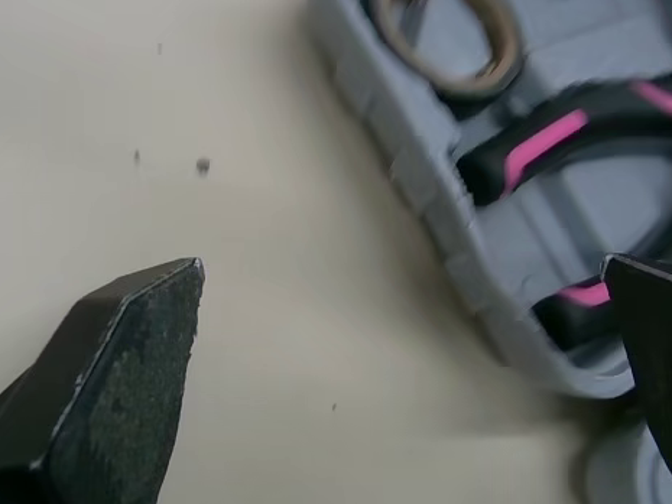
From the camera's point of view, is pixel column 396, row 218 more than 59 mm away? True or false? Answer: true
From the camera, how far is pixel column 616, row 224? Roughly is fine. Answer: ~136 mm
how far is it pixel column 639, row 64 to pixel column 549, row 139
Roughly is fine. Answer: ~56 mm
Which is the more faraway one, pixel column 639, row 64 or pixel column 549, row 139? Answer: pixel column 639, row 64
